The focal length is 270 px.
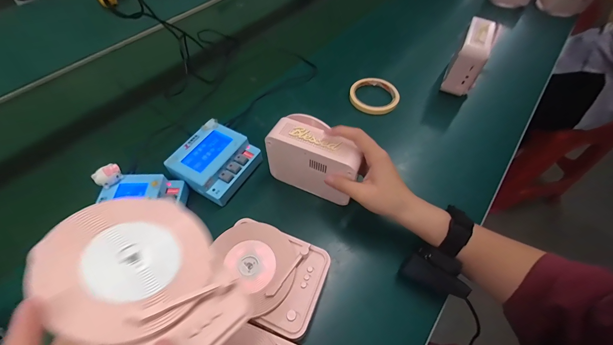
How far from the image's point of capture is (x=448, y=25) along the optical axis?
2.774ft

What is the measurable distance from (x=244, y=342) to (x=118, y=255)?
146 mm

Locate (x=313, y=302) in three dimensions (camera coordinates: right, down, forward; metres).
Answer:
(0.008, 0.139, 0.288)

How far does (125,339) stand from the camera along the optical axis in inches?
6.11

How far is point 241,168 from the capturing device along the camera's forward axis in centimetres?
39.7

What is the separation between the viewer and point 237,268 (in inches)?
11.66

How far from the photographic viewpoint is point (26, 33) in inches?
28.59

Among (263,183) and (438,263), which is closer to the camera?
(438,263)

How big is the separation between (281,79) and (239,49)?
15.5 centimetres

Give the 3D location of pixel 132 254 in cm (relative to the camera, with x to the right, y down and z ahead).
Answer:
(-12.2, 5.7, 18.8)

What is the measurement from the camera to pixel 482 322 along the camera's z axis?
45.9cm

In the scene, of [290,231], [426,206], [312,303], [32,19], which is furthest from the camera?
[32,19]

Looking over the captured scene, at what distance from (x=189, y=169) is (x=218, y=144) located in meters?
0.056

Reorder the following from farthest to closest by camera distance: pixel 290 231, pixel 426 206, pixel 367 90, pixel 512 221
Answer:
pixel 512 221 > pixel 367 90 > pixel 290 231 > pixel 426 206

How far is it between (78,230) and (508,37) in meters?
0.980

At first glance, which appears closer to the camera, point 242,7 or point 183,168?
point 183,168

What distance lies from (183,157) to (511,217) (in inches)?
53.08

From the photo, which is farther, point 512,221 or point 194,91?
point 512,221

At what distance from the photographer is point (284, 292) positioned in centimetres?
28.4

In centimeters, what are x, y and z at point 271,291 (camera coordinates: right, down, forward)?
(-3.7, 12.5, 28.1)

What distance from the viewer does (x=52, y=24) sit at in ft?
2.454

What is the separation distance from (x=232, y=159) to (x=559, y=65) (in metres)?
1.111

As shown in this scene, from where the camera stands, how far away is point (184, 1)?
2.644ft
